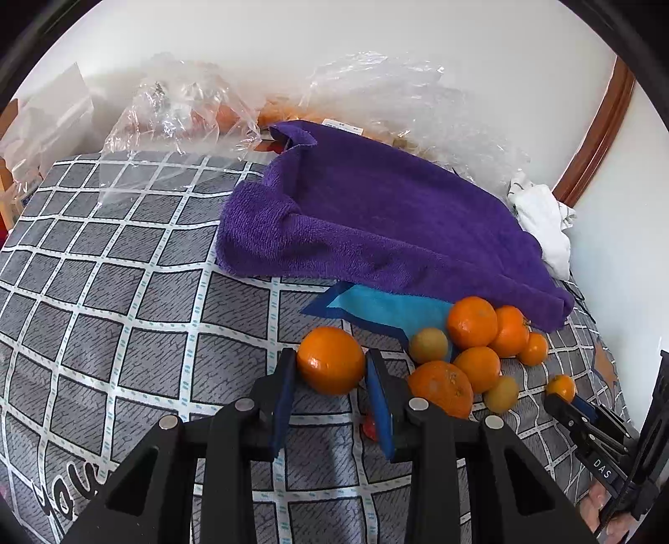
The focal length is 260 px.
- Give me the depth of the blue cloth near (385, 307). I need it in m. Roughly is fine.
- The blue cloth near (385, 307) sits about 0.17 m away.
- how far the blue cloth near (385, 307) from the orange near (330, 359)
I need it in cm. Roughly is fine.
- 8 cm
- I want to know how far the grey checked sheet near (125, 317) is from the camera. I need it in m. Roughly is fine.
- Its depth is about 0.11 m.
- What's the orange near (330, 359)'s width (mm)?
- Roughly 32 mm.
